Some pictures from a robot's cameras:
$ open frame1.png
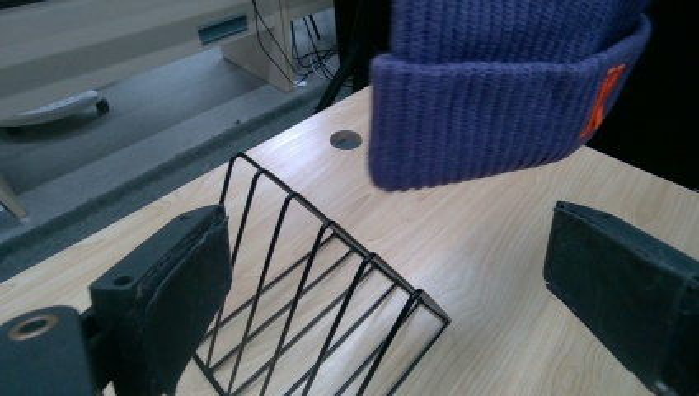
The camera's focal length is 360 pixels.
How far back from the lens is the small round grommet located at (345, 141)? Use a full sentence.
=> The estimated depth of the small round grommet located at (345, 141) from the camera is 54.4 cm.
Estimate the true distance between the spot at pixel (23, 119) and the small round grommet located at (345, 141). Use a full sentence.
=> The distance of the spot at pixel (23, 119) from the small round grommet located at (345, 141) is about 153.9 cm.
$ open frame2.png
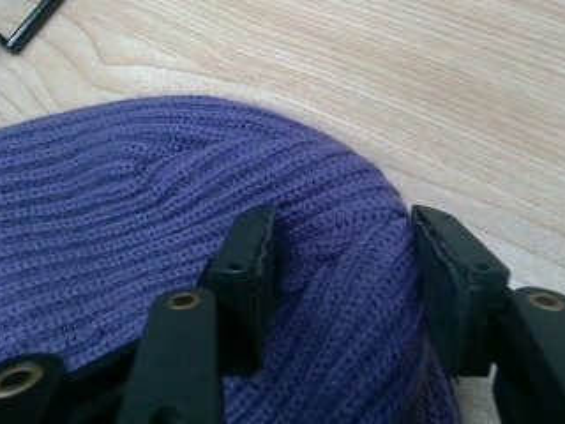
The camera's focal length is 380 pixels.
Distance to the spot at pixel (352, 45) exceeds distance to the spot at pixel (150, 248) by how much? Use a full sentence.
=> In this image, the spot at pixel (352, 45) is behind the spot at pixel (150, 248) by roughly 3.7 cm.
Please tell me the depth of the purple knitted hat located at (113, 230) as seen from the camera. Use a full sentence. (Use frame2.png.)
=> The z-distance from the camera to the purple knitted hat located at (113, 230) is 10.8 cm.
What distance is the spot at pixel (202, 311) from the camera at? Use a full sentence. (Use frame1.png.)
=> The z-distance from the camera to the spot at pixel (202, 311) is 7.9 cm.
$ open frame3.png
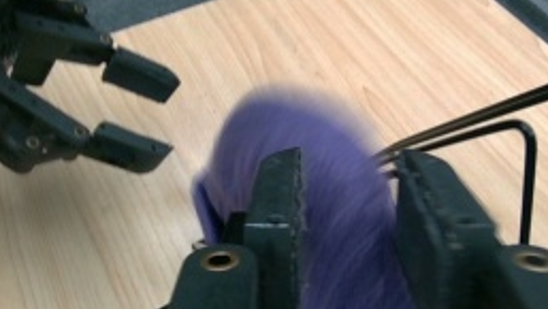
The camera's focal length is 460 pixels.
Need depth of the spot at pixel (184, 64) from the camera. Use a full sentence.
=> Relative to the camera, the spot at pixel (184, 64) sits at a depth of 39.6 cm.
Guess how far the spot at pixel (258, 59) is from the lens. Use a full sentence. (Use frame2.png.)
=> From the lens, the spot at pixel (258, 59) is about 14.7 cm away.
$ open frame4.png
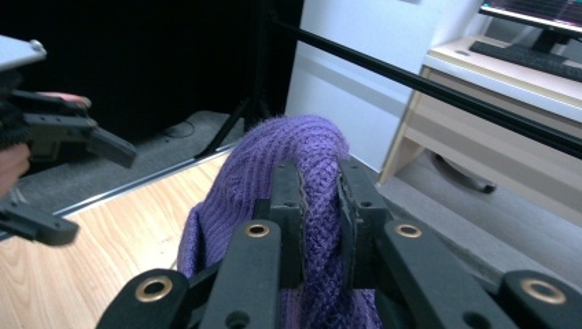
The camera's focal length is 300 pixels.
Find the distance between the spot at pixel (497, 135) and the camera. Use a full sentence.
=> Looking through the camera, the spot at pixel (497, 135) is about 114.9 cm away.
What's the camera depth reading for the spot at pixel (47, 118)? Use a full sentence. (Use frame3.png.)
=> From the lens, the spot at pixel (47, 118) is about 21.7 cm away.
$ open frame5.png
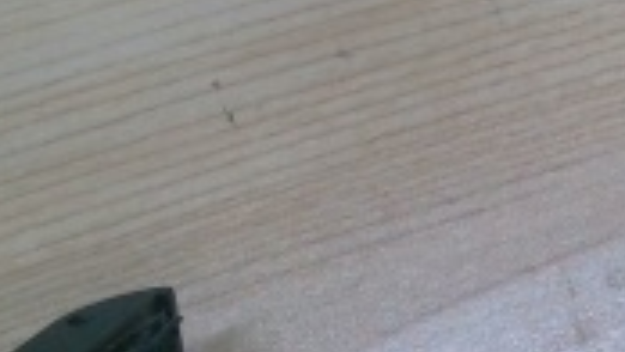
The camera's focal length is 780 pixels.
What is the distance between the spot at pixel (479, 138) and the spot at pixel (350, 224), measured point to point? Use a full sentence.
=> The estimated distance from the spot at pixel (350, 224) to the spot at pixel (479, 138) is 2.2 cm.
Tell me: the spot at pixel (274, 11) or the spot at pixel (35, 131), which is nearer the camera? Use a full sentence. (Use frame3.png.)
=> Between the spot at pixel (274, 11) and the spot at pixel (35, 131), the one that comes first in depth is the spot at pixel (35, 131).
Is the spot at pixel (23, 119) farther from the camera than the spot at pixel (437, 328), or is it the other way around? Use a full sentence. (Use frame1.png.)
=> Comparing the spot at pixel (437, 328) and the spot at pixel (23, 119), the more distant object is the spot at pixel (23, 119).
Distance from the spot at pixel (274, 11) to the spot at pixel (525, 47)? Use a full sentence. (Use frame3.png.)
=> A straight line from the spot at pixel (525, 47) to the spot at pixel (274, 11) would be 23.3 cm long.
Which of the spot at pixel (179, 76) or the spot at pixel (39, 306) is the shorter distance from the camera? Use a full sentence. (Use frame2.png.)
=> When the spot at pixel (179, 76) and the spot at pixel (39, 306) are compared by distance to the camera, the closer is the spot at pixel (39, 306).
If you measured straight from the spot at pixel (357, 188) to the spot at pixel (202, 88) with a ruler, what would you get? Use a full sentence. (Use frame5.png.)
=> The straight-line distance between the spot at pixel (357, 188) and the spot at pixel (202, 88) is 2.9 cm.
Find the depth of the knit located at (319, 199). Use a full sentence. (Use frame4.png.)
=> The knit located at (319, 199) lies at roughly 9.3 cm from the camera.
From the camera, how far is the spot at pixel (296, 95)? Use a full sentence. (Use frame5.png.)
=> The spot at pixel (296, 95) lies at roughly 11.8 cm from the camera.
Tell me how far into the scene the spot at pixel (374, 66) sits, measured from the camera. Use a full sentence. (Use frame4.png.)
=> Along the camera's viewing axis, the spot at pixel (374, 66) is 106.2 cm out.
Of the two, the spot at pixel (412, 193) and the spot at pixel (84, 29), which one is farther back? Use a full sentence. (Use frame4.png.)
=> Out of the spot at pixel (412, 193) and the spot at pixel (84, 29), the one further from the camera is the spot at pixel (412, 193).
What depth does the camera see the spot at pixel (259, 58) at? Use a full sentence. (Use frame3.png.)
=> From the lens, the spot at pixel (259, 58) is about 39.9 cm away.
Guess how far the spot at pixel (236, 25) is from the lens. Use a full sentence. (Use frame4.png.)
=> The spot at pixel (236, 25) sits 167.3 cm from the camera.
